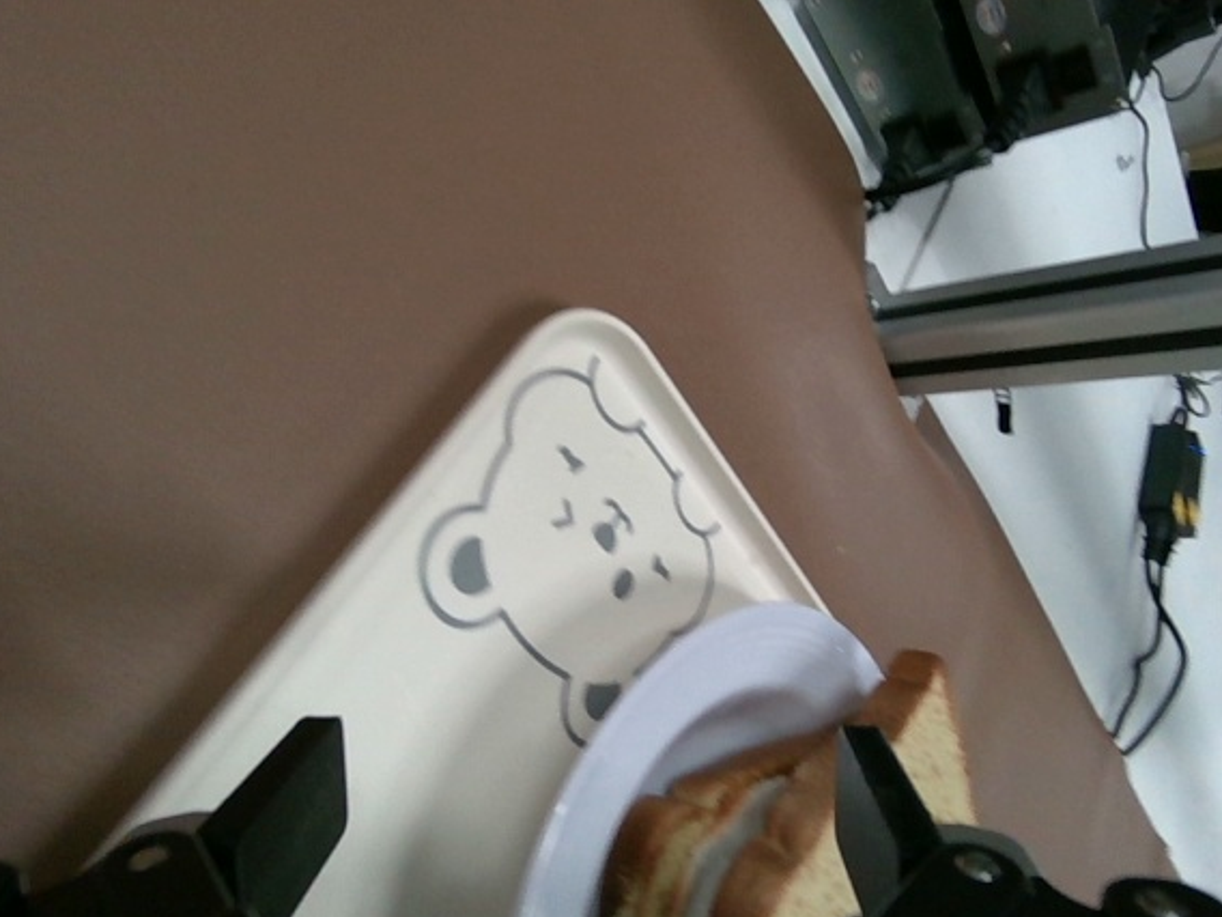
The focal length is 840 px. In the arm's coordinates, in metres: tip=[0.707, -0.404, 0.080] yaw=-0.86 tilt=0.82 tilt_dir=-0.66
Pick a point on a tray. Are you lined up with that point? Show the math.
Tray: pixel (384, 642)
Spot straight below the gripper: (379, 704)
Gap right in the picture ≈ 0.001 m
Gap up in the picture ≈ 0.016 m
Picture right, in the arm's axes = (cos(yaw), sin(yaw)) = (cos(-0.86), sin(-0.86)) = (0.652, -0.758)
Picture up, in the arm's axes = (-sin(yaw), cos(yaw)) = (0.758, 0.652)
Move = gap right · picture right + gap up · picture up = 0.001 · (0.652, -0.758) + 0.016 · (0.758, 0.652) = (0.013, 0.010) m
Goal = tip + move = (0.707, -0.404) + (0.013, 0.010) = (0.720, -0.394) m
Length of the move = √(0.013² + 0.010²) = 0.016 m
Lined up (within 0.02 m)? 0.016 < 0.02, so yes
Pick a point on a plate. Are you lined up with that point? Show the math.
Plate: pixel (747, 672)
Spot straight below the gripper: (379, 704)
Gap right in the picture ≈ 0.123 m
Gap up in the picture ≈ -0.007 m (measured parallel to the ground, though from here the point appears above the landing spot)
Picture right, in the arm's axes = (cos(yaw), sin(yaw)) = (cos(-0.86), sin(-0.86)) = (0.652, -0.758)
Picture up, in the arm's axes = (-sin(yaw), cos(yaw)) = (0.758, 0.652)
Move = gap right · picture right + gap up · picture up = 0.123 · (0.652, -0.758) + (-0.007) · (0.758, 0.652) = (0.075, -0.098) m
Goal = tip + move = (0.707, -0.404) + (0.075, -0.098) = (0.782, -0.502) m
Length of the move = √(0.075² + (-0.098)²) = 0.123 m
Lined up (within 0.02 m)? 0.123 ≥ 0.02, so no
